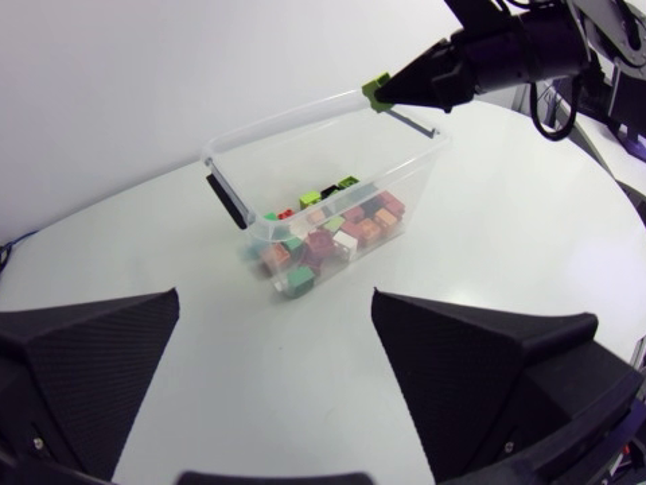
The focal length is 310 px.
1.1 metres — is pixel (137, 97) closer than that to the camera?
Yes

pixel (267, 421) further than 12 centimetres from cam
Yes

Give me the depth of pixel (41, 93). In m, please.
0.318 metres

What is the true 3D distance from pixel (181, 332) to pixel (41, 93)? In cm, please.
49.8 centimetres

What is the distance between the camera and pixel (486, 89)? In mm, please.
199 millimetres

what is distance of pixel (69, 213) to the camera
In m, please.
0.514 metres

